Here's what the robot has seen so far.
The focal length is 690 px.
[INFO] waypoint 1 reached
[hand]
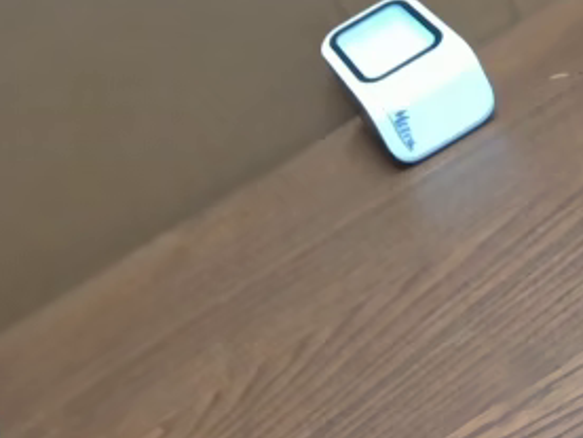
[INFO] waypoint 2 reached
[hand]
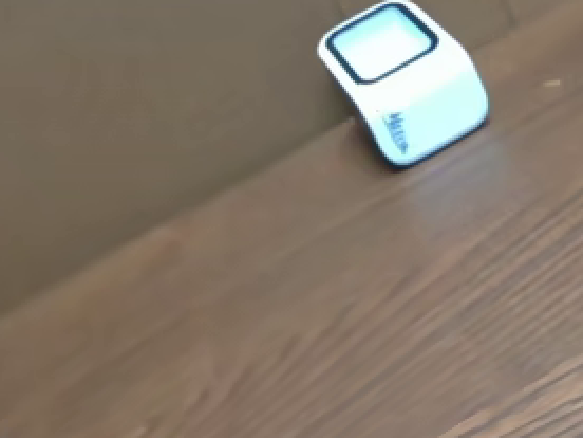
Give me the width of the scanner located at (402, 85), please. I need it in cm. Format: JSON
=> {"result_cm": 9}
